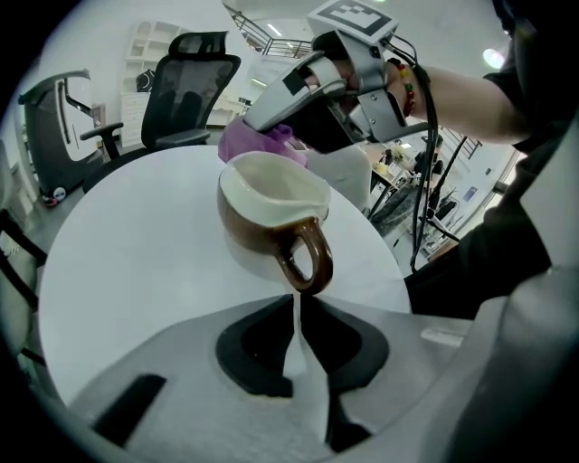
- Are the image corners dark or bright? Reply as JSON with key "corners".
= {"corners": "dark"}
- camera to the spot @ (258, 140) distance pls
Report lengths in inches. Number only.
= 5.2
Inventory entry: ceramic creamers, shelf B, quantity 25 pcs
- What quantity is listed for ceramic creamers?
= 25 pcs
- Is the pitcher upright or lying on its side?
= The pitcher is upright.
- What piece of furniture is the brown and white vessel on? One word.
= Table
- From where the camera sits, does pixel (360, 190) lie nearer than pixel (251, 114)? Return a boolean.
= False
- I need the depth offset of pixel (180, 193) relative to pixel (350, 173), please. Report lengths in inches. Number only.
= -20.5
